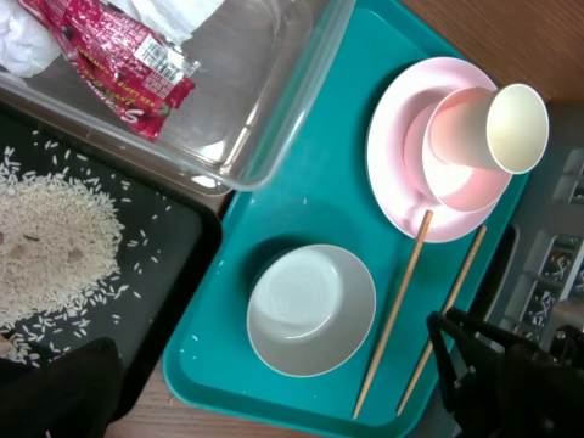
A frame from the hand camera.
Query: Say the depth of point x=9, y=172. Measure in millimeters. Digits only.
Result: 293
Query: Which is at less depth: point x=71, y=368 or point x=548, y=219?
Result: point x=71, y=368
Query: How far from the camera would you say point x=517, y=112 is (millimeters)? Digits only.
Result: 345
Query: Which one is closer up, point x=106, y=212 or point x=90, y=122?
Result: point x=90, y=122
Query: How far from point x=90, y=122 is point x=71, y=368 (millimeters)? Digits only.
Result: 196
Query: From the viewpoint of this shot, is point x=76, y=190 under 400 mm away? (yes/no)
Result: yes
